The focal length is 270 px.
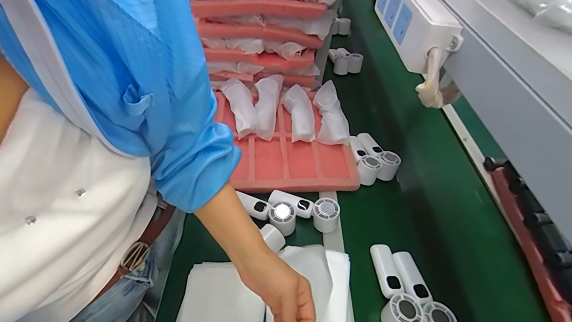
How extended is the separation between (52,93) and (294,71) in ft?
2.19

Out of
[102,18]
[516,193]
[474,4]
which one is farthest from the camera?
[516,193]

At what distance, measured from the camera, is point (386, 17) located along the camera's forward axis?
1.096 ft

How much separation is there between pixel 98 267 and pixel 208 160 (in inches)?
6.96

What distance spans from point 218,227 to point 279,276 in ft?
0.33

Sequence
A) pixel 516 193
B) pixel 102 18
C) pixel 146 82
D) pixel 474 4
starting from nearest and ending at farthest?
1. pixel 102 18
2. pixel 146 82
3. pixel 474 4
4. pixel 516 193

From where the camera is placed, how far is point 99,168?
227 millimetres

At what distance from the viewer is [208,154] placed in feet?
1.18

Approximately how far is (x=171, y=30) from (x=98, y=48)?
56 millimetres

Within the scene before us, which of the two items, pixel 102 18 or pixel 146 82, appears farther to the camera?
pixel 146 82

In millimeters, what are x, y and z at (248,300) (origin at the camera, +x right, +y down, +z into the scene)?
(-69, 258, 493)

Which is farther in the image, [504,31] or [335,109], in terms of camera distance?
[335,109]

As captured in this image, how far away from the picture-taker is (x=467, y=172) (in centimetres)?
75.8

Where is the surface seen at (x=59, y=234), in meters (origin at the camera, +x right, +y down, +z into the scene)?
(-0.178, 0.058, 0.210)

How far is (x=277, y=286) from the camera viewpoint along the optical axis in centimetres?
32.6

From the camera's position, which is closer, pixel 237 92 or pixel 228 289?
pixel 228 289

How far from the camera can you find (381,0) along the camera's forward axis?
0.35 m

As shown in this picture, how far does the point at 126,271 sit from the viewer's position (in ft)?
1.14

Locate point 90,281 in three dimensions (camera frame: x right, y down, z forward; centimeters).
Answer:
(-22.9, 14.1, 31.4)

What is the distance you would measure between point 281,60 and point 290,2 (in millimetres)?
156

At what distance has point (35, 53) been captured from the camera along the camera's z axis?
5.86 inches

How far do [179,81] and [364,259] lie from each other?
0.53 metres

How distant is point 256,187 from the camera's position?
0.60 m
